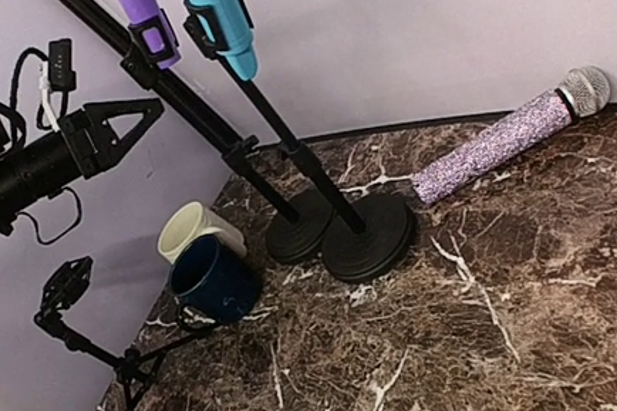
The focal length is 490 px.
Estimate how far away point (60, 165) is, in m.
0.433
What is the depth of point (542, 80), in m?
0.443
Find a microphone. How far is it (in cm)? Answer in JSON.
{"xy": [583, 94], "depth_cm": 38.7}
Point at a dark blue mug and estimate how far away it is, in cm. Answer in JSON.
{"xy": [213, 282], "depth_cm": 56.4}
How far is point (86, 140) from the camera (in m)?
0.422
